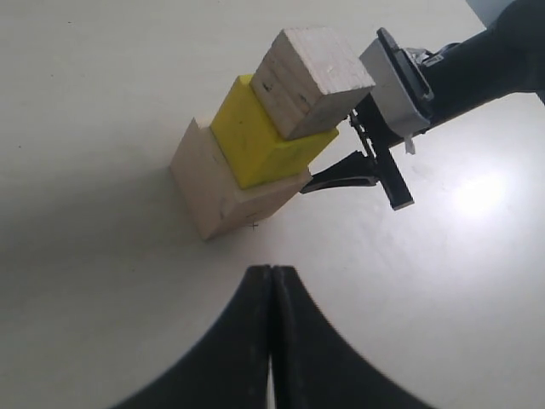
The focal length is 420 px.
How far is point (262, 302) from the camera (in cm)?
9.4
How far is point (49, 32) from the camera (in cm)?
39.9
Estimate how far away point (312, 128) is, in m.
0.278
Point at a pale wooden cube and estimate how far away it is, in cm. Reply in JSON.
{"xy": [311, 80], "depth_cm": 24.4}
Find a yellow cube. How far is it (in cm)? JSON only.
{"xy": [258, 153], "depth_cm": 28.7}
